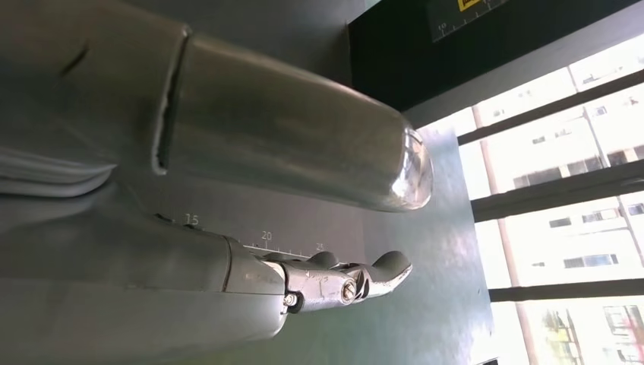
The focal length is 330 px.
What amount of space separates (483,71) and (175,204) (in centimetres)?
20.6

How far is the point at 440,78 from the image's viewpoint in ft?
0.775

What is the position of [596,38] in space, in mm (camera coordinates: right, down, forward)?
(161, -87, 189)

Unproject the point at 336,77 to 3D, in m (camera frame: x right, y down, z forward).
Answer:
(0.013, -0.095, 0.284)

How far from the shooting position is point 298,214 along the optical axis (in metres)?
0.201

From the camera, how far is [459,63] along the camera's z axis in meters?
0.230

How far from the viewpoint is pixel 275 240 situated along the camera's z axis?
0.597 ft

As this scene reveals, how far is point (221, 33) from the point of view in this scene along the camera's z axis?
0.652 feet

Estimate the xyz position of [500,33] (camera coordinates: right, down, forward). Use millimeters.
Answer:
(119, -102, 216)

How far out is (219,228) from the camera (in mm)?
159

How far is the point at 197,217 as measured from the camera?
0.152 meters

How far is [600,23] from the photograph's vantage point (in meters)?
0.181

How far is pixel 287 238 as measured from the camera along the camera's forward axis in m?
0.189
